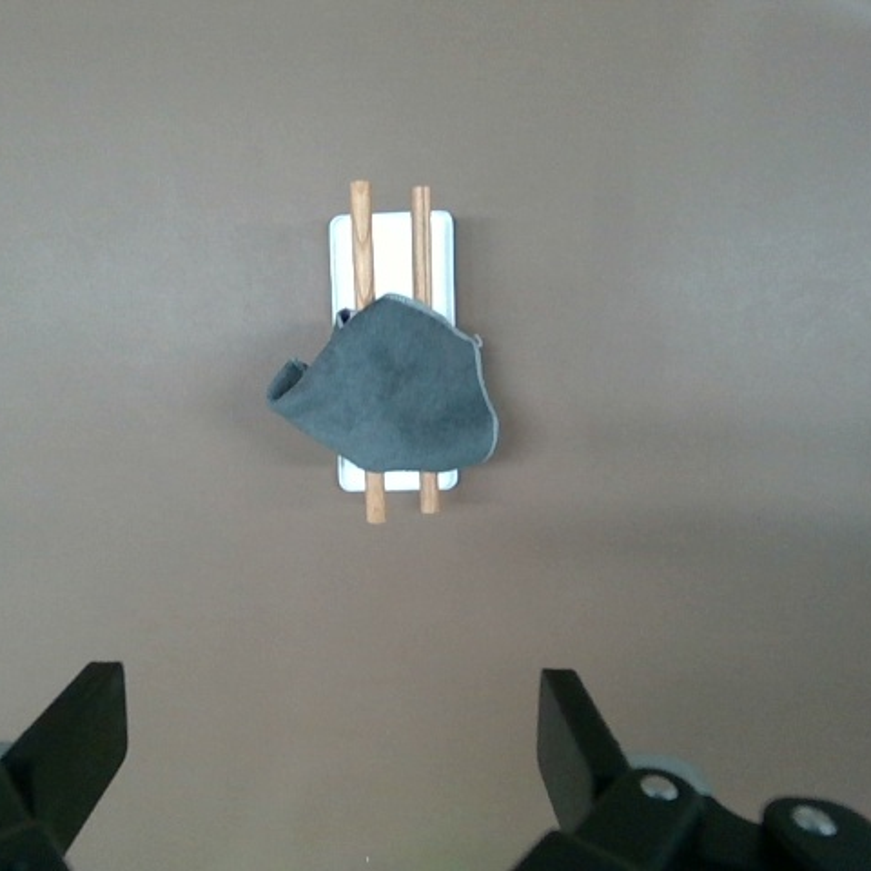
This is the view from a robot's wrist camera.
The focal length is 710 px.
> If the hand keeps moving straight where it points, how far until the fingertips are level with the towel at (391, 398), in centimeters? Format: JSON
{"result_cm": 34.2}
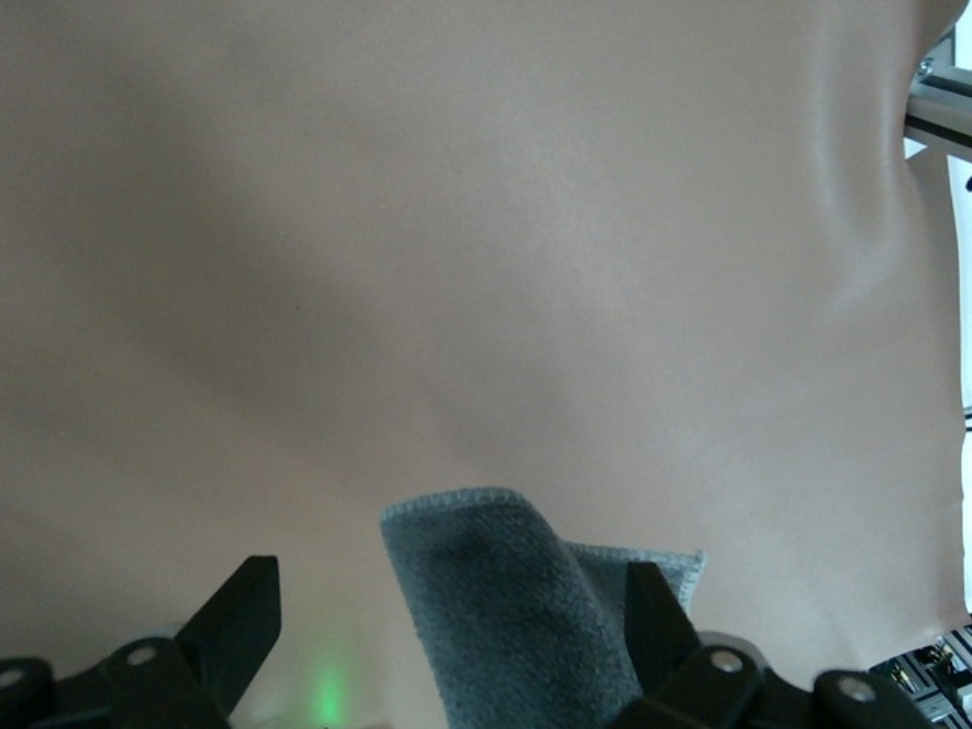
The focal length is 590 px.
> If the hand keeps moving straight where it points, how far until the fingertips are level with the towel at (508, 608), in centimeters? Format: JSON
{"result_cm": 1.0}
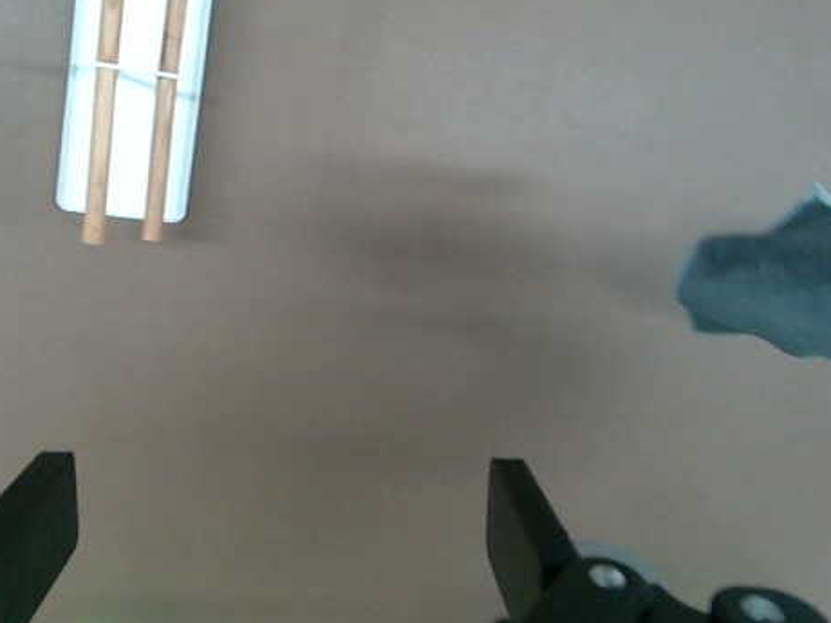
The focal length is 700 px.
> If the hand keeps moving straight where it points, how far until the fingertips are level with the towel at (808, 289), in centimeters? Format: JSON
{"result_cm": 23.1}
